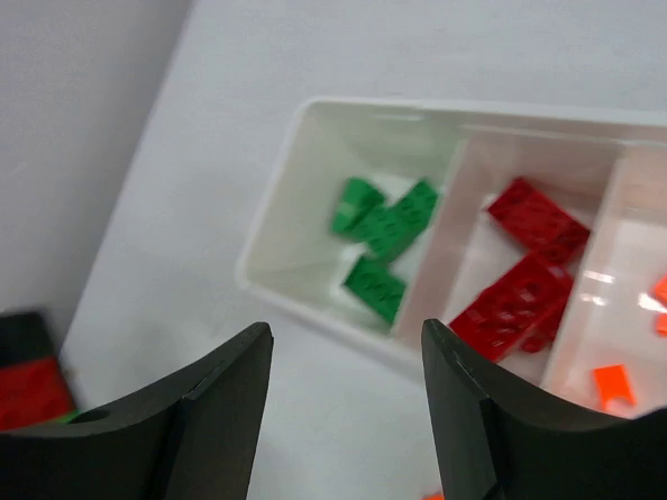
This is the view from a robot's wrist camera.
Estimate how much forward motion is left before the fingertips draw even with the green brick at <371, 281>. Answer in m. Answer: Looking down the gripper's axis, the fingertips are behind the green brick at <371, 281> by 0.133 m.
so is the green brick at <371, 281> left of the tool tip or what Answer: No.
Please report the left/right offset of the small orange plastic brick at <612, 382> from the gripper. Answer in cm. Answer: Lining my fingers up with the small orange plastic brick at <612, 382> takes a sideways move of 14.4 cm to the right.
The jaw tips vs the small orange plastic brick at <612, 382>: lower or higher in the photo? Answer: The jaw tips are higher in the photo.
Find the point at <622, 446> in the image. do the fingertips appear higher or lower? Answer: The fingertips are higher in the image.
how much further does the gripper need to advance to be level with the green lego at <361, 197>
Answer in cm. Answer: Counting only the direction the gripper points, the green lego at <361, 197> is ahead of the jaw tips by 17.9 cm.
